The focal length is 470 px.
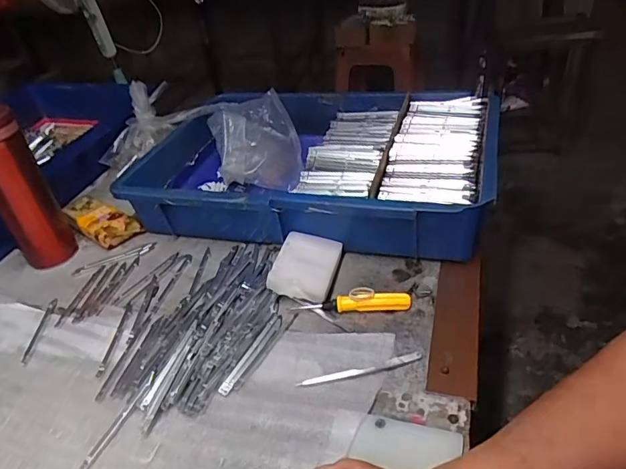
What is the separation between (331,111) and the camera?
2.195 ft

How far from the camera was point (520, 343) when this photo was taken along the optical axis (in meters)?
1.12

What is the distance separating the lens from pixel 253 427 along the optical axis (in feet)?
1.18

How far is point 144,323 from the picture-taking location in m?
0.47

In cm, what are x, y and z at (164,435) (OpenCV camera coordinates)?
(-11.5, 15.6, 36.4)

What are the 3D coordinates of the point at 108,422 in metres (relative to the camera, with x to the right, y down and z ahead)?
(-0.166, 0.153, 0.381)

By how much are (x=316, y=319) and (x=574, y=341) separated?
86.7 centimetres

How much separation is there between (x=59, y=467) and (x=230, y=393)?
13.7 centimetres

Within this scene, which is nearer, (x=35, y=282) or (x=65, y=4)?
(x=35, y=282)

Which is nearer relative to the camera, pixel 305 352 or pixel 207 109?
pixel 305 352

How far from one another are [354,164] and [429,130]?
97 mm

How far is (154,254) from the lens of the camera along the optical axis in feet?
1.82

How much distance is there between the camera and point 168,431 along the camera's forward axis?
367 mm

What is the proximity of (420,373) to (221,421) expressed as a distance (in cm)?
16.4

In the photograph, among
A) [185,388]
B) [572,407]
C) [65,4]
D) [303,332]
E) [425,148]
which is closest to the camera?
[572,407]

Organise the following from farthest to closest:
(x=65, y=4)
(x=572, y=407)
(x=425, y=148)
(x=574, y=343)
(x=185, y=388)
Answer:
(x=65, y=4), (x=574, y=343), (x=425, y=148), (x=185, y=388), (x=572, y=407)

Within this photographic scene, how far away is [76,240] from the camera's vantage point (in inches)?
22.99

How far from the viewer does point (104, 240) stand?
55.9 centimetres

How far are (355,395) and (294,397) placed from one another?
0.05 m

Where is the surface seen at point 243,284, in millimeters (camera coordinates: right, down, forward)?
(-72, 51, 481)

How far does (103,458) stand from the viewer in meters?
0.36

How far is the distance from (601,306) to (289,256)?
99.8 cm
